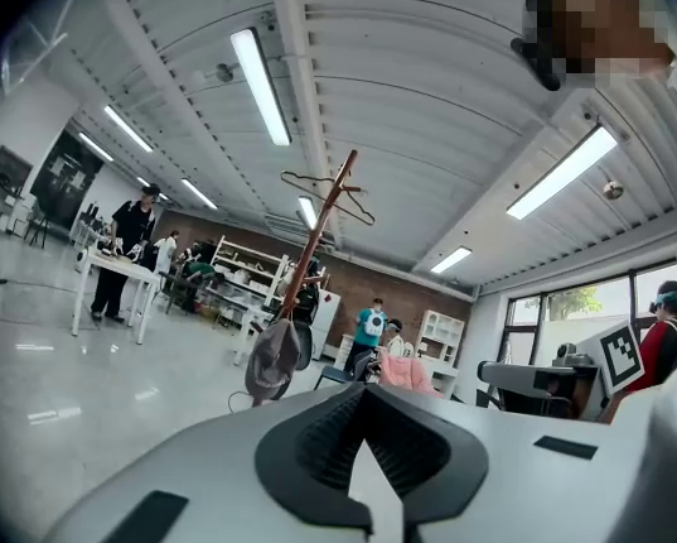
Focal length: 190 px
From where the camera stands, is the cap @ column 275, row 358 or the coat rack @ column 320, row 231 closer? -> The cap.
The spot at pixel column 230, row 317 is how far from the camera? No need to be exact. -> 4.1 meters.
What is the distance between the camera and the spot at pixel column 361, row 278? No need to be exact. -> 4.6 meters.
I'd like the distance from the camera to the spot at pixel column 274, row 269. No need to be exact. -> 4.7 meters.
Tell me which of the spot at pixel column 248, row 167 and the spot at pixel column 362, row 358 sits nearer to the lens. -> The spot at pixel column 362, row 358.
